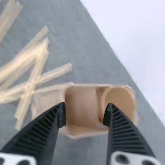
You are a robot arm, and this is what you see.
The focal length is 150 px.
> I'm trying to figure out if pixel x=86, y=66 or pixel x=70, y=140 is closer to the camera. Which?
pixel x=70, y=140
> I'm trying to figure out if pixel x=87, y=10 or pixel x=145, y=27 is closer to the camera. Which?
pixel x=145, y=27
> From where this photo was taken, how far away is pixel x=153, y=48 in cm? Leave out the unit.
42.9
